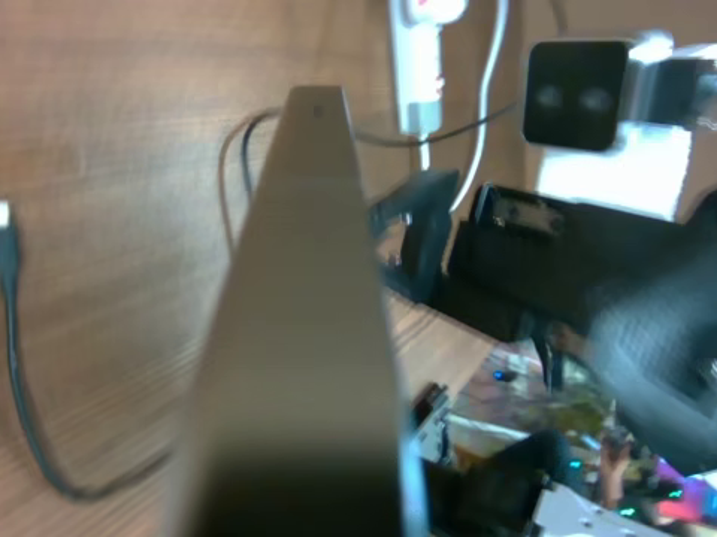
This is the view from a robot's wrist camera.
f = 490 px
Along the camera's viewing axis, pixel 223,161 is 31.9 cm out.
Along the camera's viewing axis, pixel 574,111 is 18.6 cm out.
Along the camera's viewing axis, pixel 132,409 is 27.7 cm out.
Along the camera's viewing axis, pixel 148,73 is 26.8 cm out.
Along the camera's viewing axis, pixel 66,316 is 24.0 cm out.
